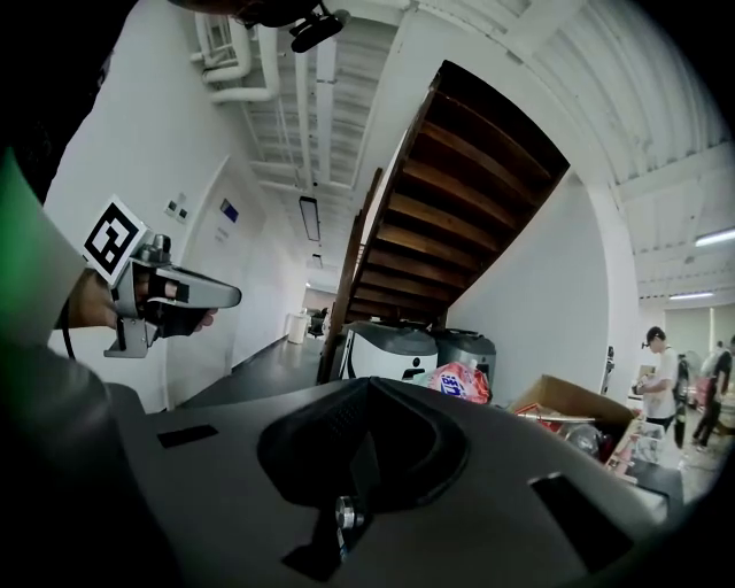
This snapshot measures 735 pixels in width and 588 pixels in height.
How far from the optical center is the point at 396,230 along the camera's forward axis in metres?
1.439

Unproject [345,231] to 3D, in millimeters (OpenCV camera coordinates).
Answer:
(-439, -1184, 3130)

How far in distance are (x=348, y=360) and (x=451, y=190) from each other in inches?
54.08

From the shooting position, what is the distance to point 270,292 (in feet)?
9.535

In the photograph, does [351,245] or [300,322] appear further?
[300,322]

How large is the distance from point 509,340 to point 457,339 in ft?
1.821

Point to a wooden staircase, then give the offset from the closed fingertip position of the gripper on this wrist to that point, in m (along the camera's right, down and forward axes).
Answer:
(459, 208), offset (0.758, -0.757, 1.131)

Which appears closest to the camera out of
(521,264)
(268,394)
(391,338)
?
(391,338)

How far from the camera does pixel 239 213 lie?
4.723ft

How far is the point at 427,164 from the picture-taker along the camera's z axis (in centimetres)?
103.1

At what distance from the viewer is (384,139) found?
1017 mm

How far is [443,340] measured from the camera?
1287 millimetres

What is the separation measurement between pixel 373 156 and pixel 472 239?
43.40 inches

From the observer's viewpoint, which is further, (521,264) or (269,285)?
(269,285)

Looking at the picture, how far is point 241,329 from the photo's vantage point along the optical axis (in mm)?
2016

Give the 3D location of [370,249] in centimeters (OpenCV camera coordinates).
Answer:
(1.8, -39.9, 152.1)

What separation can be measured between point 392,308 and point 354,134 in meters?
1.945

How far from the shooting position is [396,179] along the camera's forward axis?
1.044 metres
